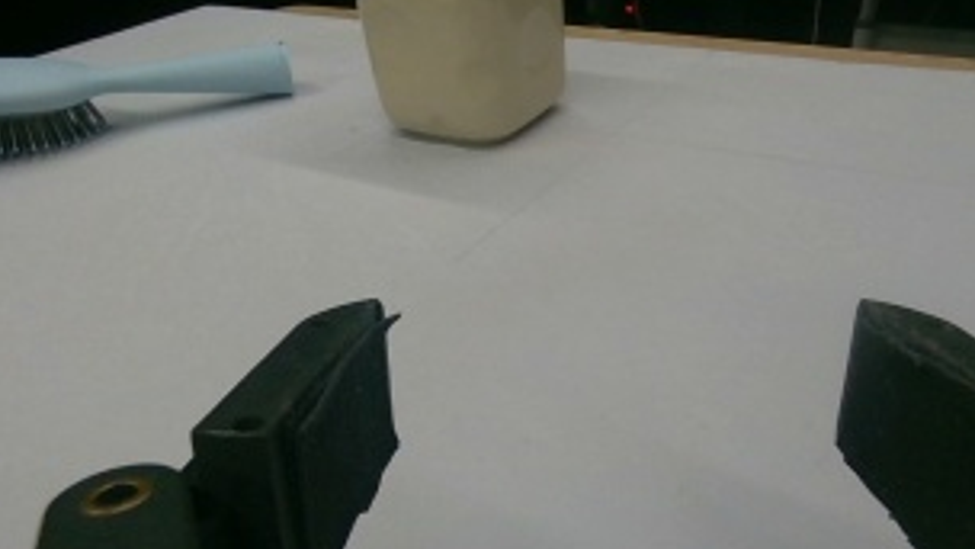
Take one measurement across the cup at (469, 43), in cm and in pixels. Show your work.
Actual size ≈ 9.5 cm
Opposite edges: (367, 43), (562, 43)
Apparent size = 562 − 367 = 195 px
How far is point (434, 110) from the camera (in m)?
0.338
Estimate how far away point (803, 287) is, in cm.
23.5
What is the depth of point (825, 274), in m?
0.239
